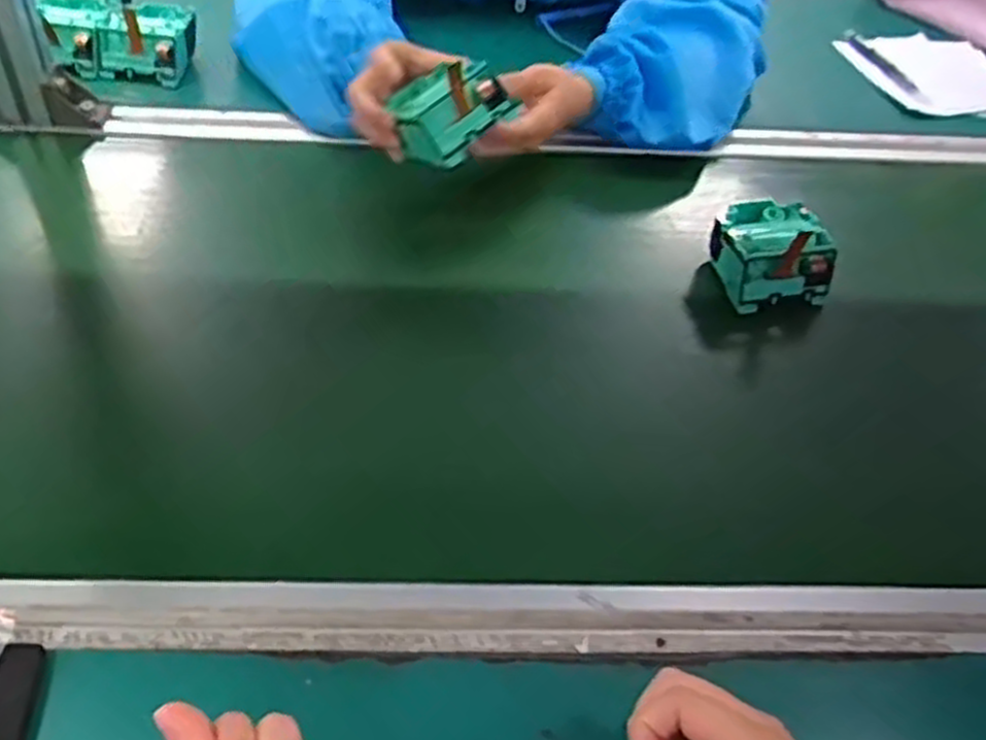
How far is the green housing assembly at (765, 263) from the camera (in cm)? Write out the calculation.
Edges: (708, 253), (837, 253)
True span ≈ 9.5 cm
Apparent span = 837 − 708 = 129 px
Focal length ≈ 830 px
Distance = focal length × true span ÷ apparent span = 830 × 9.5 ÷ 129 = 61.1 cm
